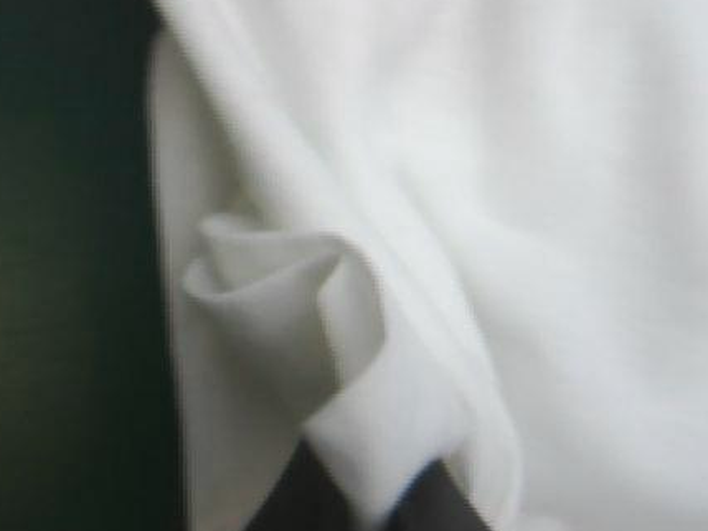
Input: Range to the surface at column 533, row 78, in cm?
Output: I'd say 15.1cm.
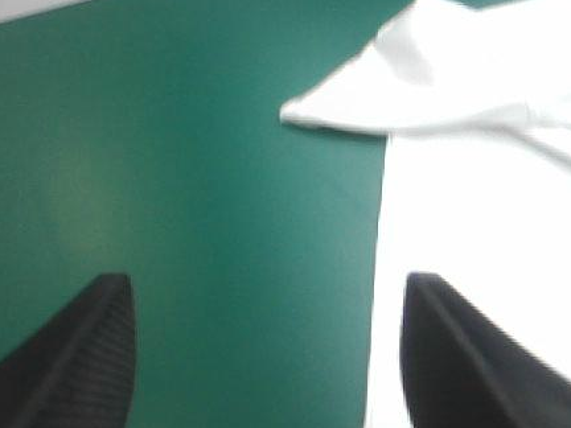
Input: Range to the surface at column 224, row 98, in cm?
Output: I'd say 50.1cm.
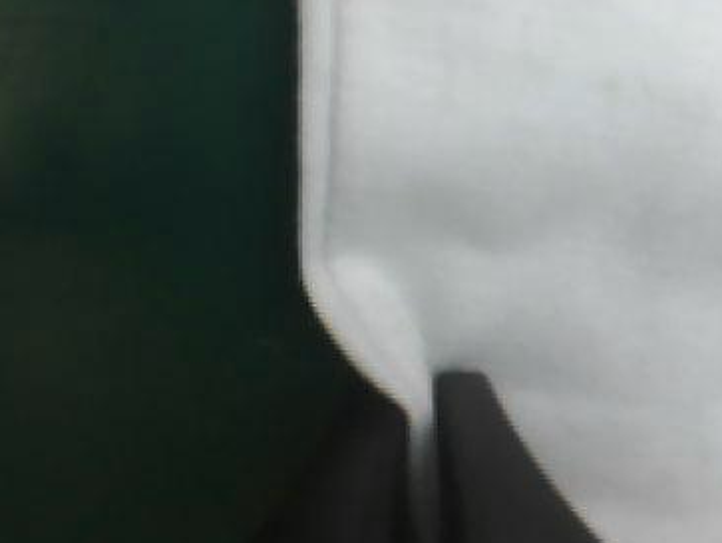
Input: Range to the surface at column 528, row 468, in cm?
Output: I'd say 9.4cm.
